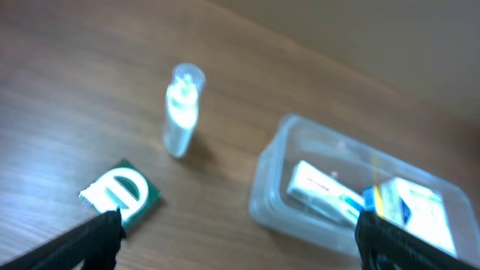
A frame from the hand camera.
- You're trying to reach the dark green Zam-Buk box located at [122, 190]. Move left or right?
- Left.
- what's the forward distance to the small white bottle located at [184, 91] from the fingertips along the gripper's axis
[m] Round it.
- Approx. 0.17 m.
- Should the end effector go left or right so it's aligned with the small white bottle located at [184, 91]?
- Left.
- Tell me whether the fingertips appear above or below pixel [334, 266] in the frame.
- Above.
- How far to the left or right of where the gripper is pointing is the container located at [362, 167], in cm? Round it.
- 19 cm right.
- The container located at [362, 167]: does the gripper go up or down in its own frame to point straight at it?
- Down.
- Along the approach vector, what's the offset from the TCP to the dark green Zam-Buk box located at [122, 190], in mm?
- Approx. 147 mm.
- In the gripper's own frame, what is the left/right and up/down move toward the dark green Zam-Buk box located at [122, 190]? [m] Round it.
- 0.13 m left / 0.10 m down.
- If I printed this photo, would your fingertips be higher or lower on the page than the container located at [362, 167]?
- Lower.
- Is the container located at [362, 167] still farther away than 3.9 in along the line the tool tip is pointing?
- Yep.
